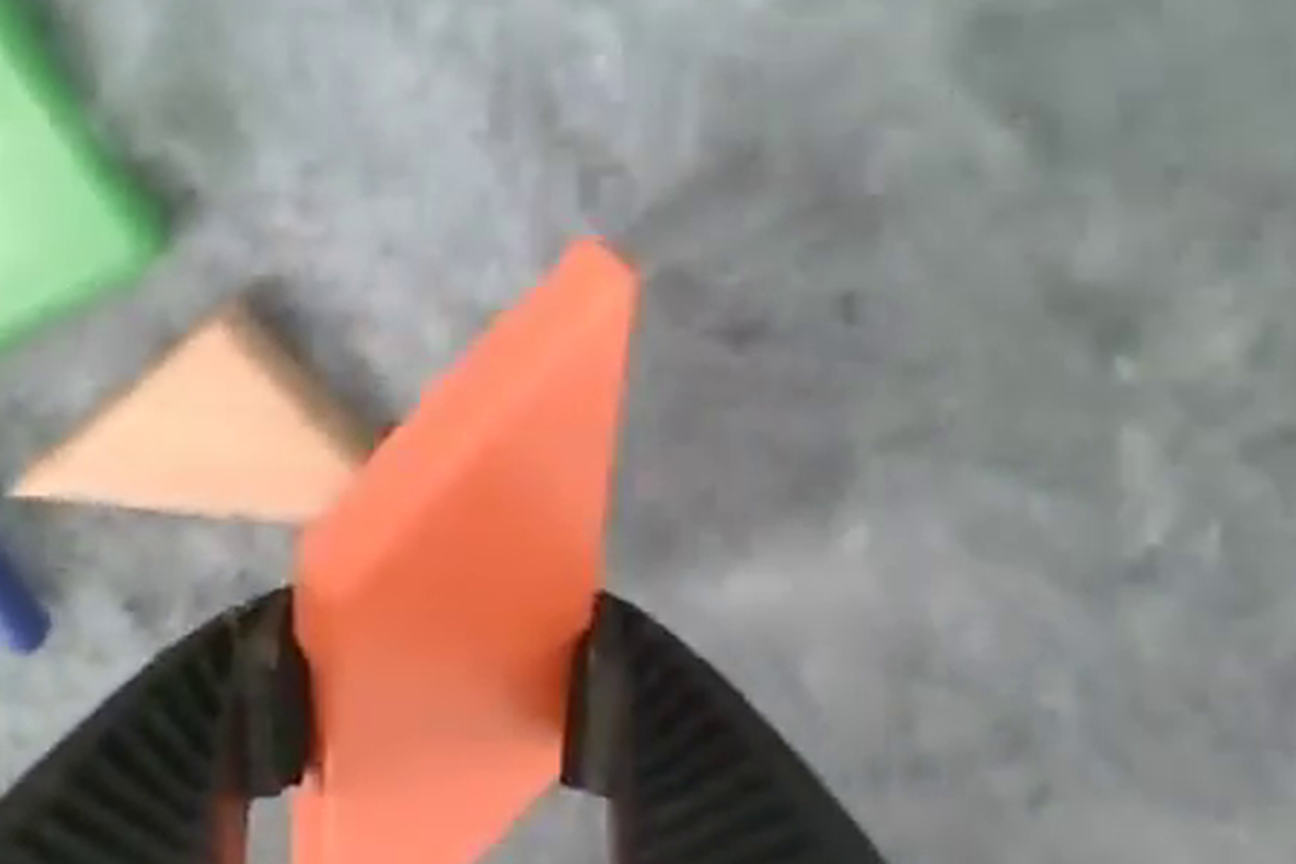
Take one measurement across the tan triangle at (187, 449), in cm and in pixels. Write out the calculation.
True size ≈ 2.1 cm
Edges: (131, 384), (249, 520)
Size in pixels = √((249 - 131)² + (520 - 384)²) = 180 px
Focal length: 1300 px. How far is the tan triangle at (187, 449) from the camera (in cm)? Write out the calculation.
Depth = focal length × true size / size in pixels = 1300 × 2.1 / 180 = 15.2 cm
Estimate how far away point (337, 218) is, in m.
0.14
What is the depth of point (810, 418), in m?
0.15
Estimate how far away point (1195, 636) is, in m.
0.16
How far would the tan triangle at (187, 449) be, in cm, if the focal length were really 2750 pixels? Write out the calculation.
Depth = focal length × true size / size in pixels = 2750 × 2.1 / 180 = 32.1 cm
